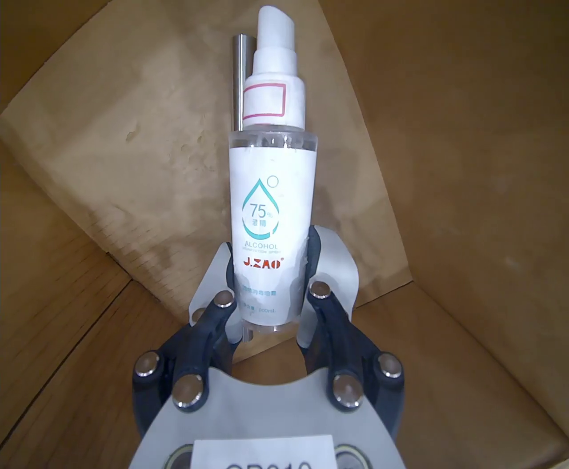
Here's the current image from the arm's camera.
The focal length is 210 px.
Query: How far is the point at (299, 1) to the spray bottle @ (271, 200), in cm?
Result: 12.7 cm
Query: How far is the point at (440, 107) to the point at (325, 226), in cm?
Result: 11.3 cm
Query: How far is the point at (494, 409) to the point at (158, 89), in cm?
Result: 28.3 cm
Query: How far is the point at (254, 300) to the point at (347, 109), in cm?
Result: 13.7 cm
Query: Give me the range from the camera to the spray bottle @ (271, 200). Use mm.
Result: 88 mm
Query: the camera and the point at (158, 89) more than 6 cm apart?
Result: Yes
